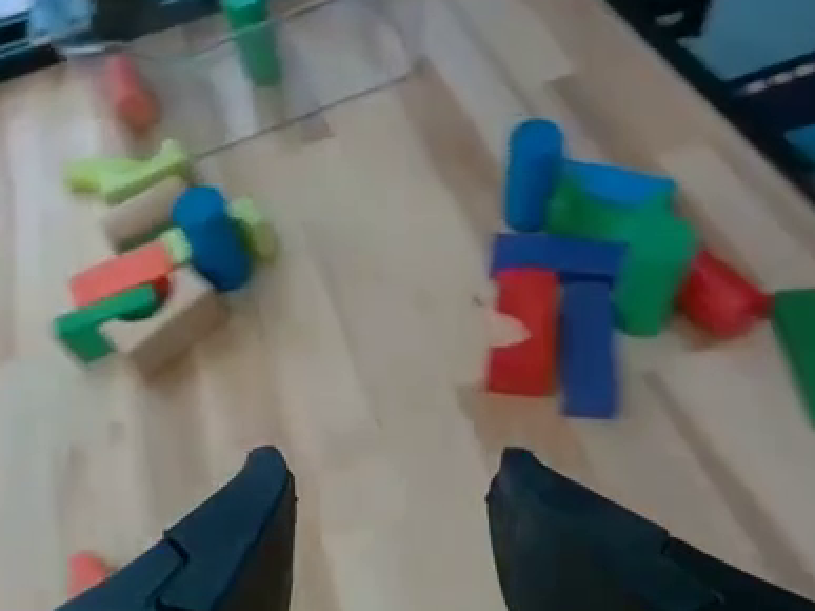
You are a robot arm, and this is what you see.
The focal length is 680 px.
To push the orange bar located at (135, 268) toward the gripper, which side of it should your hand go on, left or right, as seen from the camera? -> left
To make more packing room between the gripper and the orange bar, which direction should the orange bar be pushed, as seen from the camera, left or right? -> left
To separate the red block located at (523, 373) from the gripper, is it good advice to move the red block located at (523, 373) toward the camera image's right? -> yes
